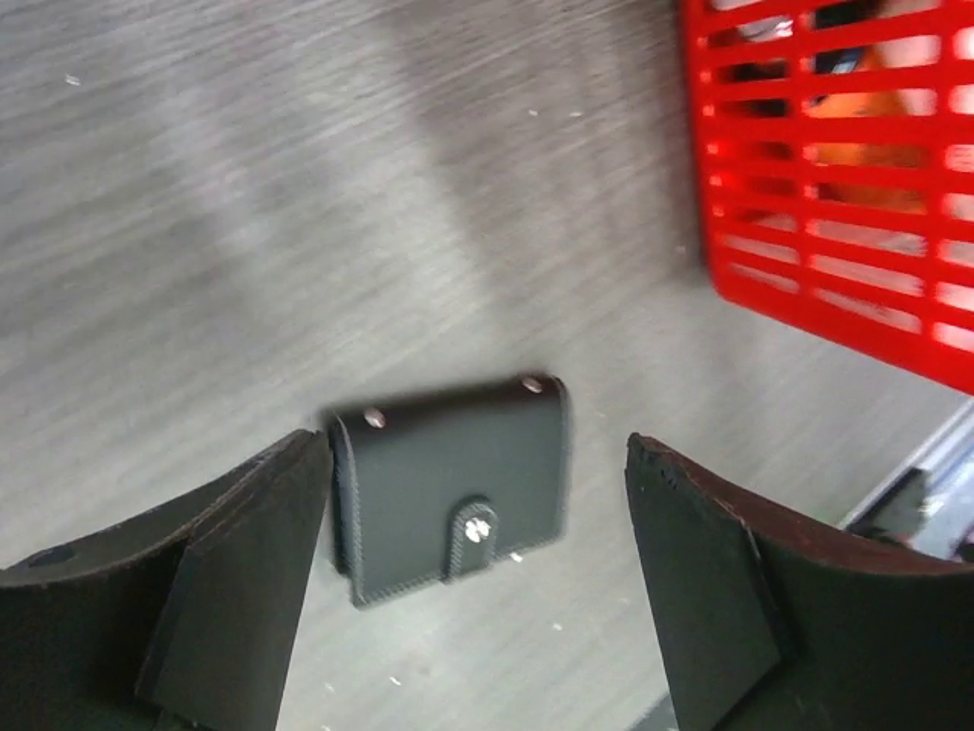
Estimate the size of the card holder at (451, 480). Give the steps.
Actual size ≈ 10.7 cm
Edges: (333, 511), (567, 470)
Size in the image = √((567 − 333)² + (511 − 470)²) = 238 px
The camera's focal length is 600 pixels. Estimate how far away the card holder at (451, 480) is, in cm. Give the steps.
Distance from the camera = focal length × actual size / size in the image = 600 × 10.7 / 238 = 27.0 cm
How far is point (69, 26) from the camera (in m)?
0.16
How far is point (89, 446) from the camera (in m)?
0.19
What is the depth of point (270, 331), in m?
0.21
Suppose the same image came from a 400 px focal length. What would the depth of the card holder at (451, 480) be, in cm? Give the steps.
Distance from the camera = focal length × actual size / size in the image = 400 × 10.7 / 238 = 18.0 cm
